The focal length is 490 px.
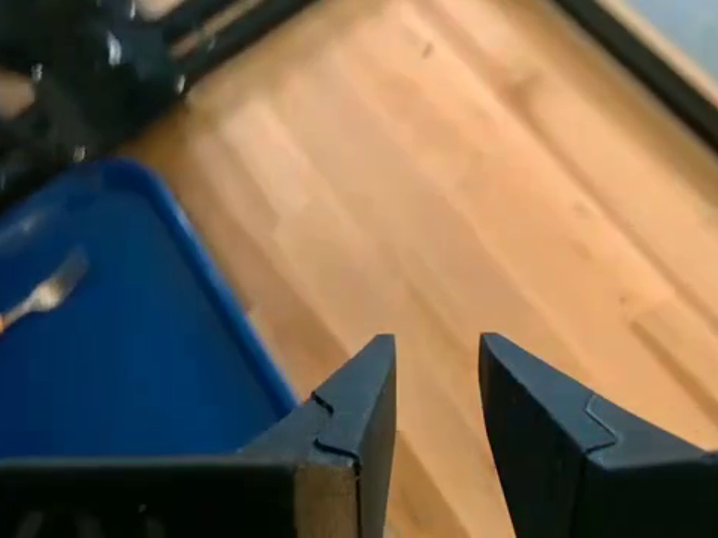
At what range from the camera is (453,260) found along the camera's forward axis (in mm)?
377

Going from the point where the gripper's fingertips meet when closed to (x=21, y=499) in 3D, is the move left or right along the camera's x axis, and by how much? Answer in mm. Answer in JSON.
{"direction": "left", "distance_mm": 44}

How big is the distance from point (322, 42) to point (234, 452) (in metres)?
0.365

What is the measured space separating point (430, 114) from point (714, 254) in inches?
9.74

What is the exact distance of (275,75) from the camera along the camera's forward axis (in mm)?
458

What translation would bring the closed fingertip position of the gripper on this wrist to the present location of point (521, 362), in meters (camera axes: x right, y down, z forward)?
(0.010, -0.002, -0.021)

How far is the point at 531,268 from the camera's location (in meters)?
0.363

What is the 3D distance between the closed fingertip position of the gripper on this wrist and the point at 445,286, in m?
0.270

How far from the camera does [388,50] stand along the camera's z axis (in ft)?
1.446

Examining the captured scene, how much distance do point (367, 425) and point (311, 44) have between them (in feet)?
1.510

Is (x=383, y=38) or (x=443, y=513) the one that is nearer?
(x=443, y=513)

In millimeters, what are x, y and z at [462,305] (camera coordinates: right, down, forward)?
(80, 28, 367)

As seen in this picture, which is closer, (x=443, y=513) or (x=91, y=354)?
(x=443, y=513)

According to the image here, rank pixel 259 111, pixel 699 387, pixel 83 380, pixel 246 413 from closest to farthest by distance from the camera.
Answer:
1. pixel 699 387
2. pixel 246 413
3. pixel 83 380
4. pixel 259 111

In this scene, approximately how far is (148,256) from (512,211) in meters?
0.308

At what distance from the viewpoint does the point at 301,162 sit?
42.8 centimetres

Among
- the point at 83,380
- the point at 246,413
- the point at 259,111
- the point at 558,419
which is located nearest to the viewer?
the point at 558,419

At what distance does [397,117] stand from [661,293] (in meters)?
0.254

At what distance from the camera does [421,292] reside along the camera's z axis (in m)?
0.376

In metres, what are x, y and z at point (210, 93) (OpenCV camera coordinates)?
(-0.139, -0.165, 0.467)

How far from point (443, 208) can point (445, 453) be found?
18.7 cm

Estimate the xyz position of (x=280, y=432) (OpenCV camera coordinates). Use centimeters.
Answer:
(-1.0, 2.1, 6.4)

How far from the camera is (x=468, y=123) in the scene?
405 millimetres

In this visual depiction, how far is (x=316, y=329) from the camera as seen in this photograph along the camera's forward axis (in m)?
0.386

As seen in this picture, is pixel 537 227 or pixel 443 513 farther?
pixel 537 227

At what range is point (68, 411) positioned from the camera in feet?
1.345

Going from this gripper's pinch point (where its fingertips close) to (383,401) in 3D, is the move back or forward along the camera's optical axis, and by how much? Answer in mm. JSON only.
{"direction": "back", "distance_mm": 31}
